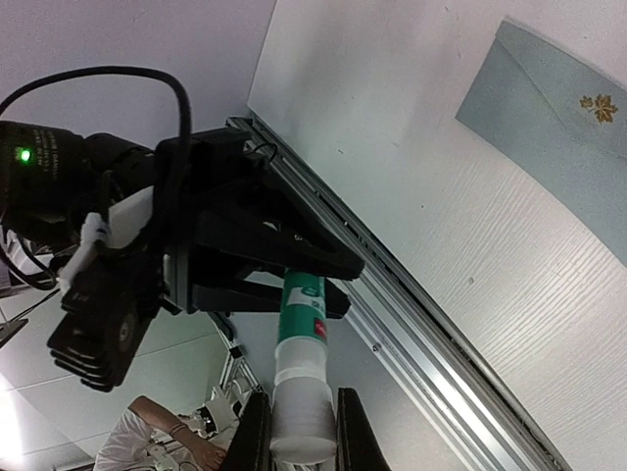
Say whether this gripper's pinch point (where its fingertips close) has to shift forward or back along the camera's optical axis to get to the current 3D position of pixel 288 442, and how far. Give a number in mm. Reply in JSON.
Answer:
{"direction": "back", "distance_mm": 17}

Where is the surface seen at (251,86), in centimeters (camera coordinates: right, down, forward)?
(-10.3, -27.7, 58.0)

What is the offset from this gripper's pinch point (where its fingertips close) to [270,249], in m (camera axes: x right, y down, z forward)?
(-0.015, -0.046, 0.057)

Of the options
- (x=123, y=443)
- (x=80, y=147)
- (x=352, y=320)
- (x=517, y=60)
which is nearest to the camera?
(x=80, y=147)

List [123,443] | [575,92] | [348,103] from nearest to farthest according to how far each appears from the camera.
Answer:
[575,92], [348,103], [123,443]

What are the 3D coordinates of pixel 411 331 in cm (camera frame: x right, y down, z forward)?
(12.7, 11.4, 38.3)

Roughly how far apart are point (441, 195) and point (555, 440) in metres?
0.30

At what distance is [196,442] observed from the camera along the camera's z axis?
2.388 feet

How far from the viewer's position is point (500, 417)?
0.29 metres

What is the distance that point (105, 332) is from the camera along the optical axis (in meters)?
0.09

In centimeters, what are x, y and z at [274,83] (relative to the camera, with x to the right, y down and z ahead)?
(-5.3, -25.3, 52.2)

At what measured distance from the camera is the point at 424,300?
1.222 feet

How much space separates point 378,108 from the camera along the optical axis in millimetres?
372

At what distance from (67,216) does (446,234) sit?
1.091 ft

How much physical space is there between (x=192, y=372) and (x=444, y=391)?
182.4 centimetres

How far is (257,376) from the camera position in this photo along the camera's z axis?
0.77 metres

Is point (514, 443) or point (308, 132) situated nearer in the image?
point (514, 443)

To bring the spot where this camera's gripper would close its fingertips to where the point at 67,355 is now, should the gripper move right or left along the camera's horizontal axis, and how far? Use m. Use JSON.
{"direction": "left", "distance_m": 0.077}

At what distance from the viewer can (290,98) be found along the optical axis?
1.630 feet

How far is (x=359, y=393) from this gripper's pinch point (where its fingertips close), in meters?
0.44

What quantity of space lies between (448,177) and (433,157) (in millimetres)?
26

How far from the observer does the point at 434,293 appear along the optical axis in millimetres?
357

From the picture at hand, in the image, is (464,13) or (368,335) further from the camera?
(368,335)

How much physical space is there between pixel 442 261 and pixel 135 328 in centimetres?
31.0

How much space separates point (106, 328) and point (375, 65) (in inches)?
15.08

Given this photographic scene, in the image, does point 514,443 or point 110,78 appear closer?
point 514,443

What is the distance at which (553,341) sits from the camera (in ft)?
0.82
